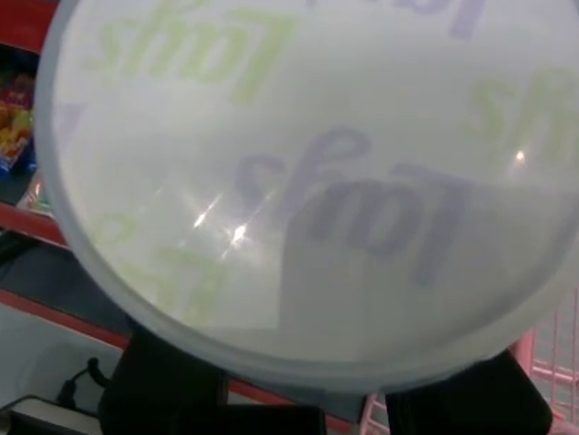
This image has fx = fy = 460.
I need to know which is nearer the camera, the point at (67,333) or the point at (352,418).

That would be the point at (352,418).

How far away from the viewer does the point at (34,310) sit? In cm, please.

Approximately 103.8 cm.

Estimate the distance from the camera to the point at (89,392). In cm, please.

I'd say 103.2 cm.

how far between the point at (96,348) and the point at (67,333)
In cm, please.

Just about 8.4 cm.

